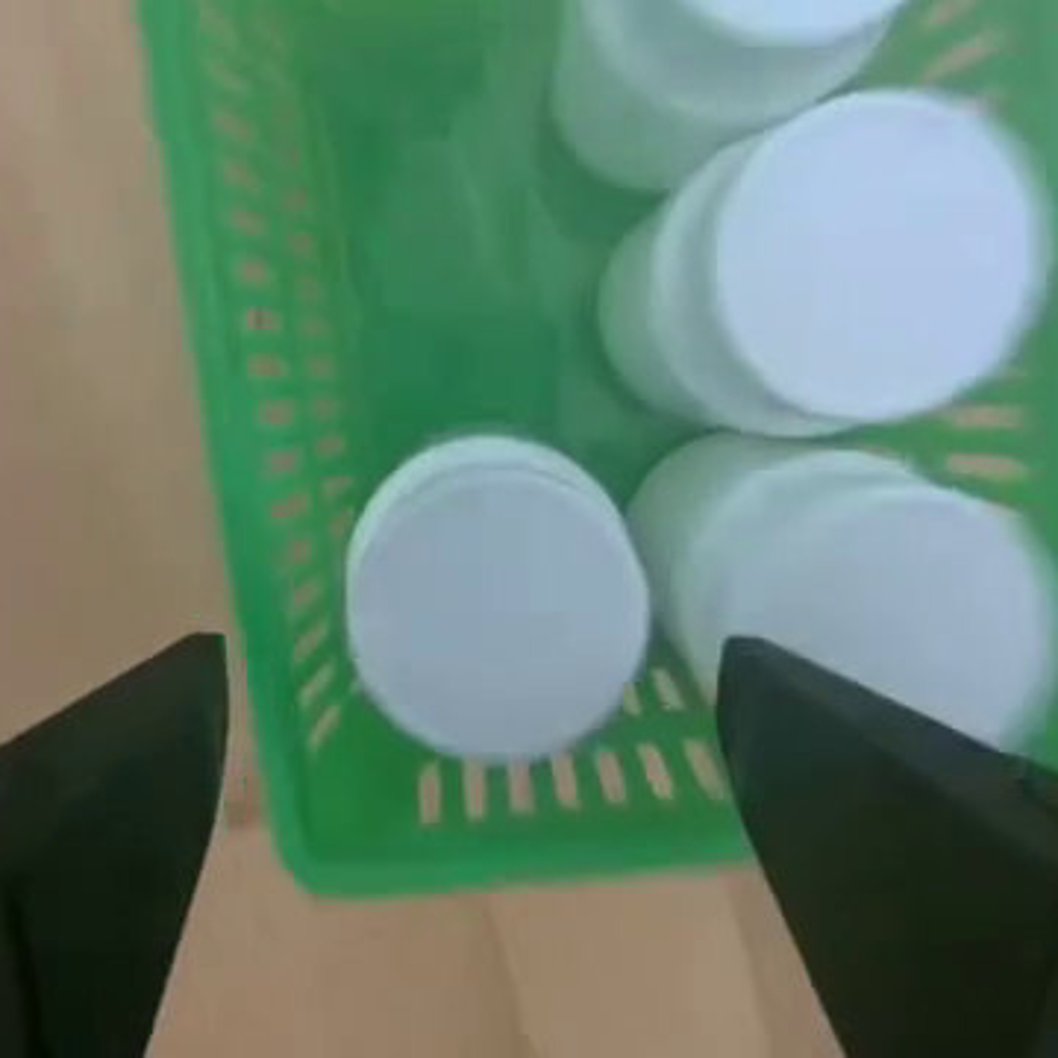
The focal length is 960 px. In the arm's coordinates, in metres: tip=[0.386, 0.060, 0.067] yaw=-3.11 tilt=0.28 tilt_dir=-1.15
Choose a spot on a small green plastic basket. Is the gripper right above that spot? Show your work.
Small green plastic basket: pixel (242, 442)
Going straight down, the gripper lands at: (482, 678)
Offset right in the picture ≈ -0.031 m
Offset up in the picture ≈ 0.028 m
Picture right, in the arm's axes = (cos(yaw), sin(yaw)) = (cos(-3.11), sin(-3.11)) = (-1.000, -0.032)
Picture up, in the arm's axes = (-sin(yaw), cos(yaw)) = (0.032, -1.000)
Move = offset right × picture right + offset up × picture up = -0.031 × (-1.000, -0.032) + 0.028 × (0.032, -1.000) = (0.032, -0.027) m
Goal = tip + move = (0.386, 0.060) + (0.032, -0.027) = (0.418, 0.033) m
Length of the move = √(0.032² + (-0.027)²) = 0.042 m
Lined up (within 0.02 m)? 0.042 ≥ 0.02, so no
